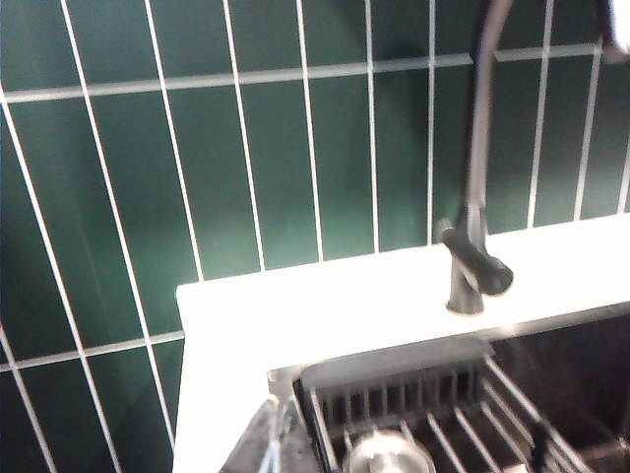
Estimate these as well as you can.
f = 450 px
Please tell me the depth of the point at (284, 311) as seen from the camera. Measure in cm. 59.2cm
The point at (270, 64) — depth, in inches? 19.3in
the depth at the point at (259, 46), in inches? 19.0in
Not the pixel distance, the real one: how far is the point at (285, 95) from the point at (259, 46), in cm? 5.6cm
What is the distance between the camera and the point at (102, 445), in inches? 23.7in
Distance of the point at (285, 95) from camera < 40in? yes
